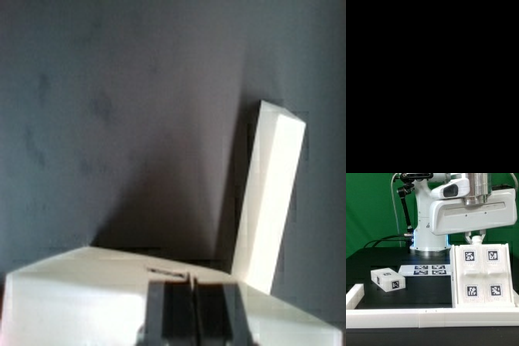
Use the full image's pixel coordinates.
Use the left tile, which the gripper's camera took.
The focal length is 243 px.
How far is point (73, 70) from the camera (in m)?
0.183
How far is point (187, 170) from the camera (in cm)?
20.4
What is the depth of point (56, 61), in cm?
18.1
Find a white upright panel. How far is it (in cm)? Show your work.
Position in the image: (271, 193)
Opposite edges: (245, 193), (289, 201)
Size in pixels = √((289 - 245)² + (201 - 193)²) = 45 px
Real size ≈ 3.5 cm
Distance from the camera = focal length × real size / size in pixels = 243 × 3.5 / 45 = 18.9 cm
